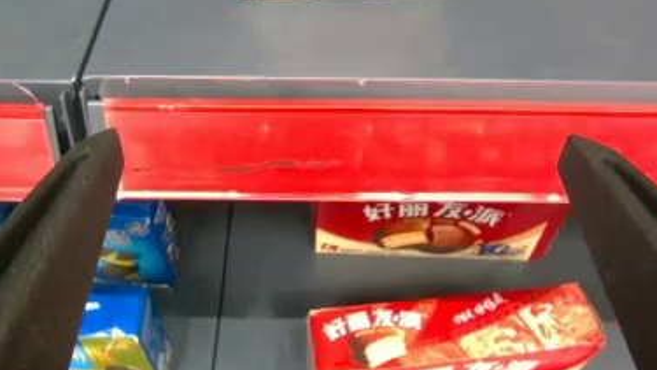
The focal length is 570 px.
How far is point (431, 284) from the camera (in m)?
0.57
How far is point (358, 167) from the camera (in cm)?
22.3
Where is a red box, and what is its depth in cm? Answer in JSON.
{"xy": [468, 349], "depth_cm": 43.8}
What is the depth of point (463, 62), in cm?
22.2
